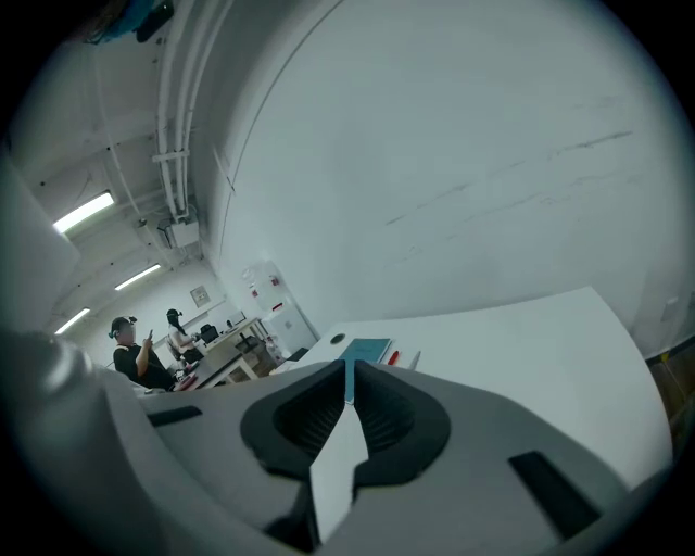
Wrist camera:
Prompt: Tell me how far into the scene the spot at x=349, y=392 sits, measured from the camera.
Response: ~33.4 cm

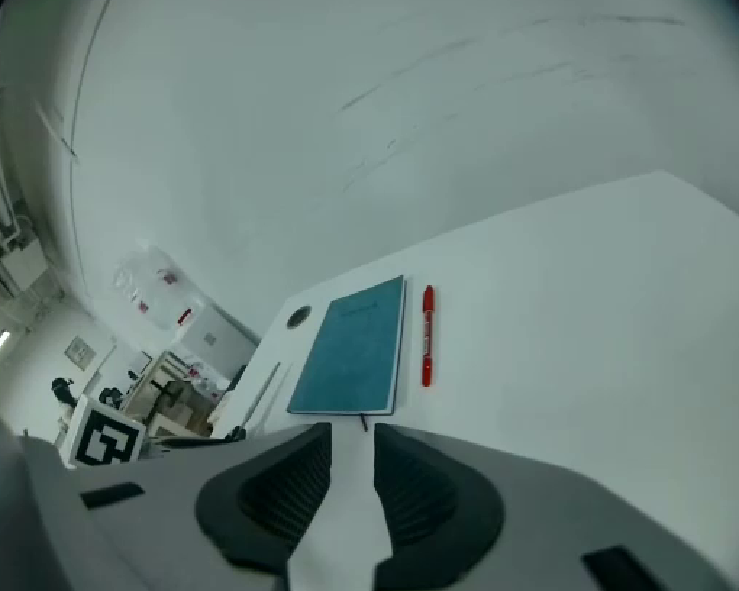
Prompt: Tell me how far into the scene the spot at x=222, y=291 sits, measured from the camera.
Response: ~96.7 cm

